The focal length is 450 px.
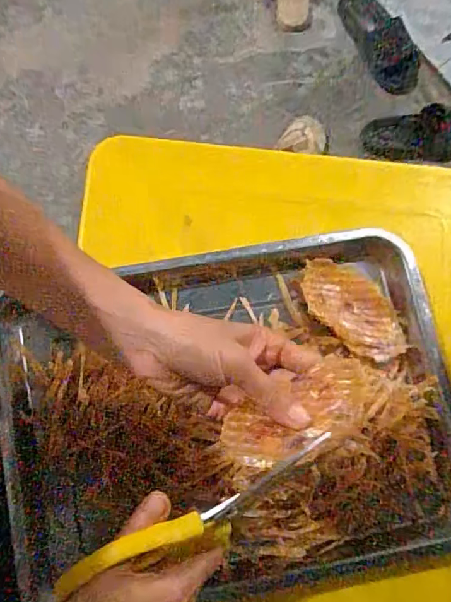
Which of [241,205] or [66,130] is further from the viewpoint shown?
[66,130]

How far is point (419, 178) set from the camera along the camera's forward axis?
0.505 meters

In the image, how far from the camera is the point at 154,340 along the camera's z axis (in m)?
0.287

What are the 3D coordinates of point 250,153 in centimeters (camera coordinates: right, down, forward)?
(2.3, -14.5, 49.9)

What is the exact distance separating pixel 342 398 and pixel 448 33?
1.275m

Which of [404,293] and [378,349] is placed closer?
[378,349]

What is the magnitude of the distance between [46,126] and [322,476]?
98.7 centimetres

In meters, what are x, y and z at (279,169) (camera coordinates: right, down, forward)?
(0.053, -0.130, 0.509)

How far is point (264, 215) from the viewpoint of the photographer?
545 mm

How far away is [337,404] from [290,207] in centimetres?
30.3

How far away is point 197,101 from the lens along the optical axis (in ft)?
3.824

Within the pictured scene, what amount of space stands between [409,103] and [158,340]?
3.631 ft

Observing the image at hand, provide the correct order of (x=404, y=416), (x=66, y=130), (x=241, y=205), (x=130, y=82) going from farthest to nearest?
1. (x=130, y=82)
2. (x=66, y=130)
3. (x=241, y=205)
4. (x=404, y=416)

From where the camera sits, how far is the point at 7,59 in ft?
3.344

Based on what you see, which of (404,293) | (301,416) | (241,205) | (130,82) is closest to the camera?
(301,416)

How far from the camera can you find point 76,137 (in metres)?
1.055

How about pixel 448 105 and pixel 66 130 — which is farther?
pixel 448 105

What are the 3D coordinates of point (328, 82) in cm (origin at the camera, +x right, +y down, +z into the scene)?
(23.4, -49.9, 120.6)

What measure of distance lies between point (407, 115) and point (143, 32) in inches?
26.49

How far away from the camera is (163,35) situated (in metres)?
1.243

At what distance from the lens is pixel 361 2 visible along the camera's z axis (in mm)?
1288

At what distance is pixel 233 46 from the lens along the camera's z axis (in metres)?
1.209

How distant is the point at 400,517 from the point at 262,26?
121.8 cm
